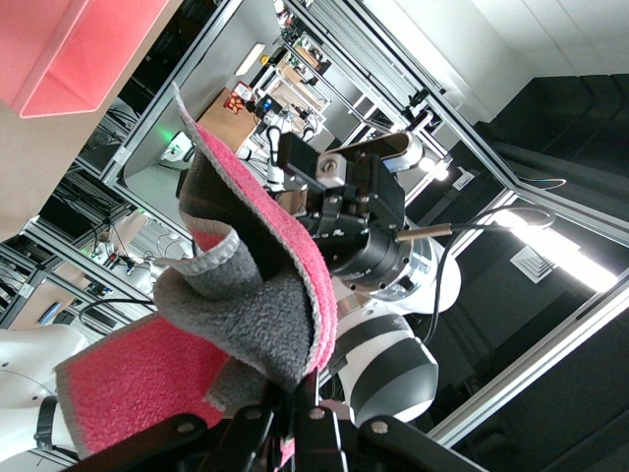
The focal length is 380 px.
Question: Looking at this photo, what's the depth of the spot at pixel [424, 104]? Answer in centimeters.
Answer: 110.8cm

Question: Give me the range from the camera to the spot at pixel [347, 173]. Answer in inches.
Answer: 11.7in

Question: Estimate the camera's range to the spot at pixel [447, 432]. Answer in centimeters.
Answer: 87.6cm

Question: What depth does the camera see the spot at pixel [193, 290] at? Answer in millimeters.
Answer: 127mm

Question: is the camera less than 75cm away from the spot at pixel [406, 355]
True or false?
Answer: true

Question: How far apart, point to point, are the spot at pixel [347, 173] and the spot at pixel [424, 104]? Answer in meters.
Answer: 0.926m

